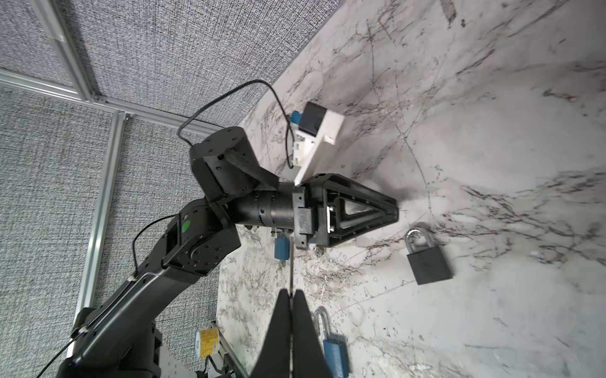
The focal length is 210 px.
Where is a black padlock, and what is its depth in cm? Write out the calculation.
Position in the image: (430, 266)
Opposite edges: (409, 261), (440, 250)
Apparent span = √((440 − 409)² + (261 − 250)²) = 33 px
Actual span ≈ 3.1 cm
Depth = focal length × actual span / apparent span = 210 × 3.1 / 33 = 19.7 cm
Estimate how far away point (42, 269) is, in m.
0.615
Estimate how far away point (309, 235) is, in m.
0.220
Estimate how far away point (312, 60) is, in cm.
44.2
